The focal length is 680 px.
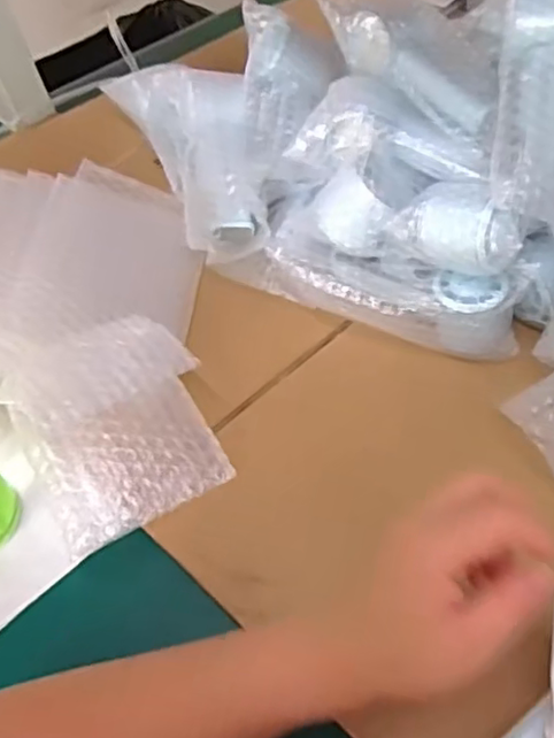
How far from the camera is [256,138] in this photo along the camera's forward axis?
59.9 cm

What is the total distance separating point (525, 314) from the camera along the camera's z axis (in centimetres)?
52.9

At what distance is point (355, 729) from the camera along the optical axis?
375mm

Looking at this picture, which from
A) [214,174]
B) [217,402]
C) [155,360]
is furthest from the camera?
[214,174]

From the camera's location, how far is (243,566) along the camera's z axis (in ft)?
1.497

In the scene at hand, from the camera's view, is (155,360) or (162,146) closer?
(155,360)

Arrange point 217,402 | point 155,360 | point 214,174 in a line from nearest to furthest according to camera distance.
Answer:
point 155,360 → point 217,402 → point 214,174

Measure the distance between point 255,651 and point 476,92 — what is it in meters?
0.405

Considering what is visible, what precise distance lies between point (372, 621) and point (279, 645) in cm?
5.2

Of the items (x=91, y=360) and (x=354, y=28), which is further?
(x=354, y=28)

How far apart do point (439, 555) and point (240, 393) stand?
25.1 cm

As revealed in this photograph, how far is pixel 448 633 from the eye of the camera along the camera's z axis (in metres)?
0.306

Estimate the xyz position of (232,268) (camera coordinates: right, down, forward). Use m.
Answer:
(-0.031, -0.084, 0.589)

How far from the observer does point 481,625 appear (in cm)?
30.3

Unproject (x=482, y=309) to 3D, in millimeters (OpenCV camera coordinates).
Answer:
(153, -43, 482)

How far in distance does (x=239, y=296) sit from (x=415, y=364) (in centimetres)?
16.5

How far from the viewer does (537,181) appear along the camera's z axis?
43.8cm

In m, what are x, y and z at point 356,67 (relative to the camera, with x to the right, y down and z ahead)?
(0.070, -0.248, 0.561)

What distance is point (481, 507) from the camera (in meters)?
0.316

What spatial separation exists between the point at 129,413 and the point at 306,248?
0.184 m

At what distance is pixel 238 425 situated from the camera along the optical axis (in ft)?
1.692

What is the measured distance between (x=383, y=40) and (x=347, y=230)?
158mm
